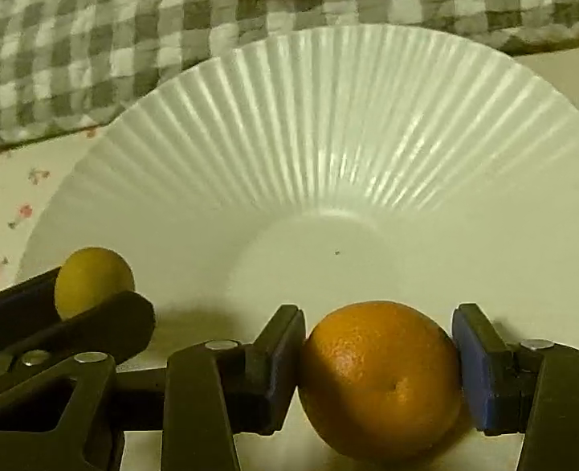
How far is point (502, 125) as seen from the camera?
19.3 cm

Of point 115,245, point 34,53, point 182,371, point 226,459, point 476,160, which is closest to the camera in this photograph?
point 226,459

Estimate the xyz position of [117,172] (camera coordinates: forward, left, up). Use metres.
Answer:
(0.235, 0.070, 0.024)

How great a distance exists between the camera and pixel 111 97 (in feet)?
1.011

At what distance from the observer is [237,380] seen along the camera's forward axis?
0.101m

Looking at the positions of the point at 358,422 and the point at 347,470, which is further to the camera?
the point at 347,470

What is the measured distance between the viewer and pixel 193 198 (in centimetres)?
23.5

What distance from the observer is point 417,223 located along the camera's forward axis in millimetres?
207

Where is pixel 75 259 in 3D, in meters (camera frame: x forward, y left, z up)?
(0.171, 0.064, -0.008)

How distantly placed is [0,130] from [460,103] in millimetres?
277

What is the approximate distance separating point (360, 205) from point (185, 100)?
87 mm

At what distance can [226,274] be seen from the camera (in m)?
0.224

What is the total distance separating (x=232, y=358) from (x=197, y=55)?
0.215 meters

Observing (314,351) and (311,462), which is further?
(311,462)

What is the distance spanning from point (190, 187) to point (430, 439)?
0.485 feet

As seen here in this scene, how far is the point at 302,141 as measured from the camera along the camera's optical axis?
9.24 inches

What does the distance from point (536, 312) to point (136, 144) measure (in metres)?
0.166

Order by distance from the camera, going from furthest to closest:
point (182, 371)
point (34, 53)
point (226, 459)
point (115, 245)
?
point (34, 53), point (115, 245), point (182, 371), point (226, 459)

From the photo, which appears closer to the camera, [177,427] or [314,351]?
[177,427]

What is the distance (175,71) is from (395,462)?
223mm

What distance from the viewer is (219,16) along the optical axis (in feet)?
0.934

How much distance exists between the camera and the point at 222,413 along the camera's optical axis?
8.0 cm

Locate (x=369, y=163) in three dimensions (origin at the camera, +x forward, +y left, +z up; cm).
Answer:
(22.3, -3.0, 2.7)
